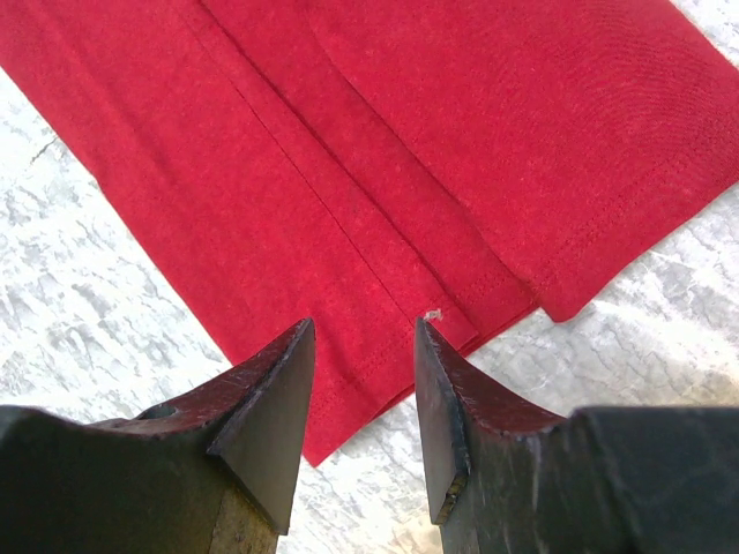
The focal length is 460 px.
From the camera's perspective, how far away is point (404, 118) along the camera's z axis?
0.704 ft

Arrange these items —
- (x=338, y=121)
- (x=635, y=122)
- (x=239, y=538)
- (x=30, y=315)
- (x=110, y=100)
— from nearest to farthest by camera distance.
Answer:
(x=239, y=538)
(x=635, y=122)
(x=338, y=121)
(x=110, y=100)
(x=30, y=315)

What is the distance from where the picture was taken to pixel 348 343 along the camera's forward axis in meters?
0.238

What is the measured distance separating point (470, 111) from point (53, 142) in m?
0.237

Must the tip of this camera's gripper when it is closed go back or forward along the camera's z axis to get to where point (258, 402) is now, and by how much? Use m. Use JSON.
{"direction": "back", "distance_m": 0.065}

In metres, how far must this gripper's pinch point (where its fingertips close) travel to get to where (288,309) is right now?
0.101

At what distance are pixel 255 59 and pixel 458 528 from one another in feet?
0.741

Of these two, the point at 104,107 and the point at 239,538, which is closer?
the point at 239,538

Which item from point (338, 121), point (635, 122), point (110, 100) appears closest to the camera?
point (635, 122)

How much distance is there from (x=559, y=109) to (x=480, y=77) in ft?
0.124

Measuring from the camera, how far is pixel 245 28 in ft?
0.733

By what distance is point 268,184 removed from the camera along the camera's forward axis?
23.3 centimetres

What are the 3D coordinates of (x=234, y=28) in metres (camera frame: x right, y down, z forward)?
(-0.072, -0.123, 0.224)

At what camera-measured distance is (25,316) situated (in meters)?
0.284

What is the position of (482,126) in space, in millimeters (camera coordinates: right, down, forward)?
(48, -68, 208)

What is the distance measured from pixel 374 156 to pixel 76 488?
0.198 meters

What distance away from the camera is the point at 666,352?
20.8cm

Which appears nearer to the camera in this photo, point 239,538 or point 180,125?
point 239,538

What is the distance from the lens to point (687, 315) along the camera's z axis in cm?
20.3

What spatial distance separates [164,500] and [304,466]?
0.218 metres

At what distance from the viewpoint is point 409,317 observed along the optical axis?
229mm

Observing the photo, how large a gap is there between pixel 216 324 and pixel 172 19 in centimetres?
16.1

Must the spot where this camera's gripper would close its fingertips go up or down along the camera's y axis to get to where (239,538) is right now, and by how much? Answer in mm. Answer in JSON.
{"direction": "down", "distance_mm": 27}

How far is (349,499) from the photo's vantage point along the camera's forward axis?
0.833 feet

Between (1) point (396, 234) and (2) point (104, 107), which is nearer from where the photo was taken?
(1) point (396, 234)

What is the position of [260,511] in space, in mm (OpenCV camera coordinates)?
(-22, 45, 86)

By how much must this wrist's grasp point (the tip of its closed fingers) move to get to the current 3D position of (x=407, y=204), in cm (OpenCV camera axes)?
(1.9, -5.2, 7.2)
